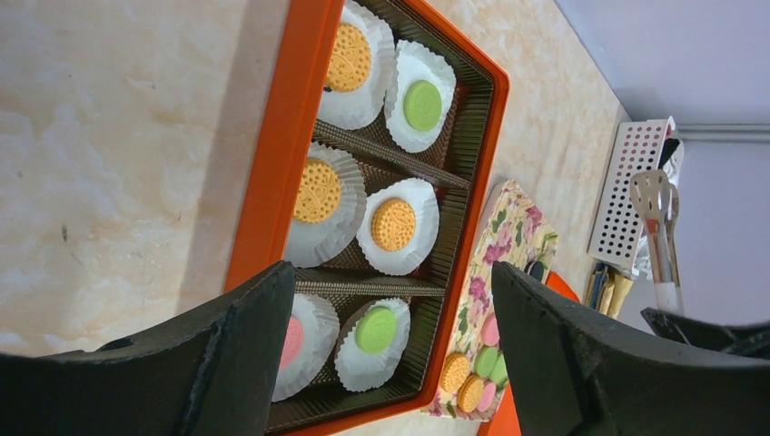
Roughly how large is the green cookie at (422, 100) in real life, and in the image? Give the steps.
Physical span ~ 4.5 cm
Edges: (422, 80), (422, 131)
Span in pixels = 131 - 80 = 51 px
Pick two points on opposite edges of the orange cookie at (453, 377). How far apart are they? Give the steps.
Physical span ~ 4.9 cm
Edges: (449, 393), (461, 354)
Span in pixels = sqrt((461 - 449)**2 + (393 - 354)**2) = 41 px
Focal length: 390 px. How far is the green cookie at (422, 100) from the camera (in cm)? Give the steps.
Distance = focal length * physical span / span in pixels = 390 * 4.5 / 51 = 34.4 cm
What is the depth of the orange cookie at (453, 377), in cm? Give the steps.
Distance = focal length * physical span / span in pixels = 390 * 4.9 / 41 = 46.6 cm
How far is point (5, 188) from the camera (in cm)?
18.7
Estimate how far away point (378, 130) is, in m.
0.34
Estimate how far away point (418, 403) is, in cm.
36.2
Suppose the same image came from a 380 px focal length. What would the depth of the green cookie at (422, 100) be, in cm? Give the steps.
Distance = focal length * physical span / span in pixels = 380 * 4.5 / 51 = 33.5 cm
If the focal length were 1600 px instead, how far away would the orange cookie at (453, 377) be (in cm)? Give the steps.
Distance = focal length * physical span / span in pixels = 1600 * 4.9 / 41 = 191.2 cm
